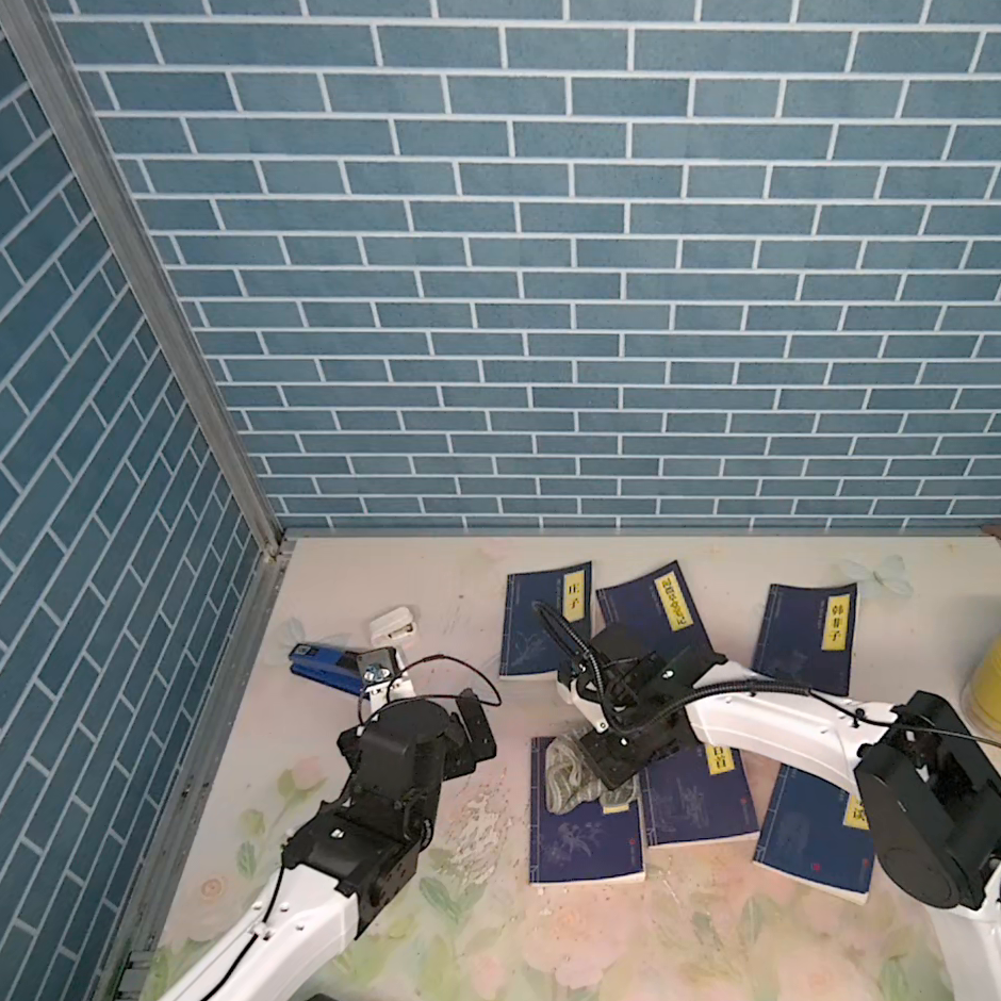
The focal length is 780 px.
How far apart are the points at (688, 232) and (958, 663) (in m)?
0.676
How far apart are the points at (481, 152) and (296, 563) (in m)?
0.659
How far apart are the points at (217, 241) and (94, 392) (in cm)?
22.7
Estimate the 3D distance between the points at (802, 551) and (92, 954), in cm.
105.3
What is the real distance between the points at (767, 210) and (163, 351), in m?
0.757
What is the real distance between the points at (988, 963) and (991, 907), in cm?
5.2
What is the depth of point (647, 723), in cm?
68.8
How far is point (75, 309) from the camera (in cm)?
82.0
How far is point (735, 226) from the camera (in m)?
0.901
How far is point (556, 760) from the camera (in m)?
0.932
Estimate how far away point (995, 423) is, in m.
1.119
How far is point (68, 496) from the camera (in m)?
0.810
